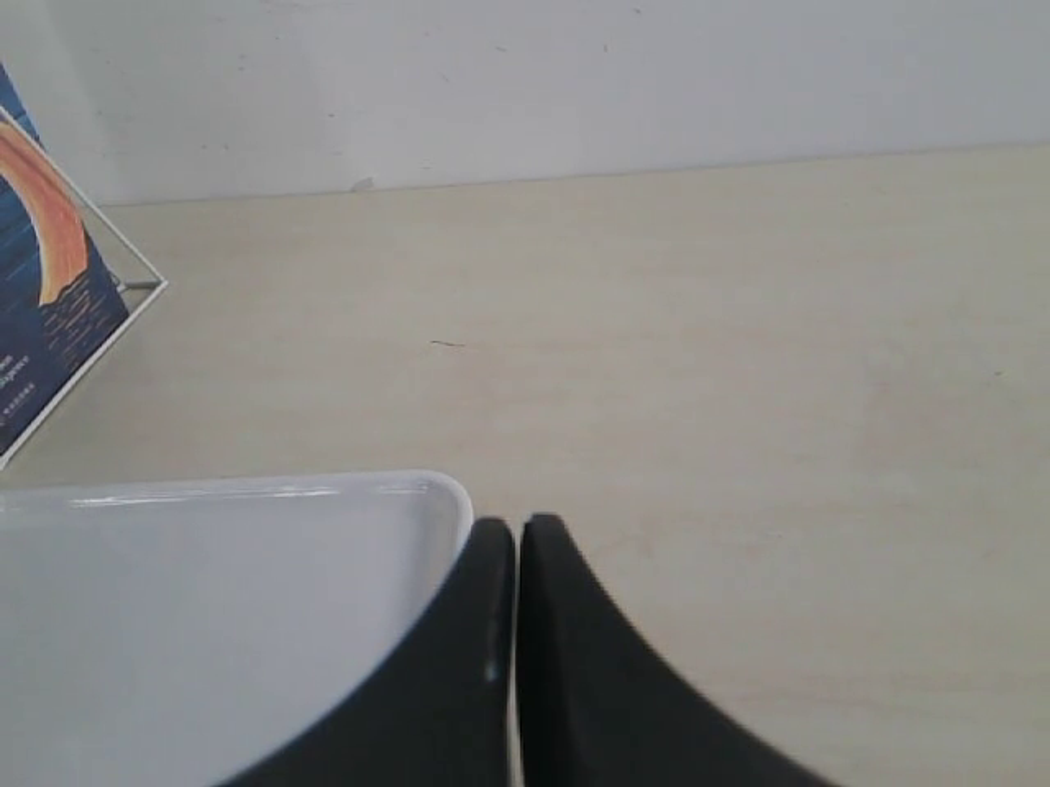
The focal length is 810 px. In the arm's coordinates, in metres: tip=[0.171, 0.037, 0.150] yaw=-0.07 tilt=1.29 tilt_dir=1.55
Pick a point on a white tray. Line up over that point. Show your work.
White tray: pixel (215, 623)
Spot straight below the gripper: below the image
Gap right in the image ≈ -0.147 m
Gap up in the image ≈ 0.123 m
Image right, in the arm's axes = (cos(yaw), sin(yaw)) = (cos(-0.07), sin(-0.07)) = (0.998, -0.070)
Image up, in the arm's axes = (-sin(yaw), cos(yaw)) = (0.070, 0.998)
Move = gap right × image right + gap up × image up = -0.147 × (0.998, -0.070) + 0.123 × (0.070, 0.998) = (-0.138, 0.133) m
Target = tip + move = (0.171, 0.037) + (-0.138, 0.133) = (0.033, 0.170) m
Length of the move = √((-0.138)² + 0.133²) = 0.192 m
Lined up already (within 0.02 m)? 0.192 ≥ 0.02, so no
